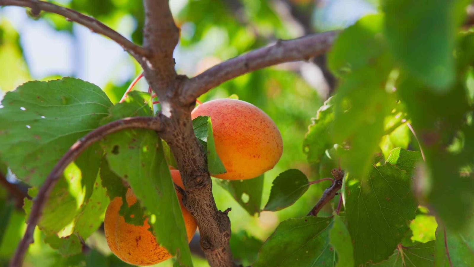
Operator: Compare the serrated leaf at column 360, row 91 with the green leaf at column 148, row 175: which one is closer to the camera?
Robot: serrated leaf
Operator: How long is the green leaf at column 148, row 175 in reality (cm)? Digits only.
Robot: 8.1
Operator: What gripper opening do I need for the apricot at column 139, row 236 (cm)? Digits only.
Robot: 4.7
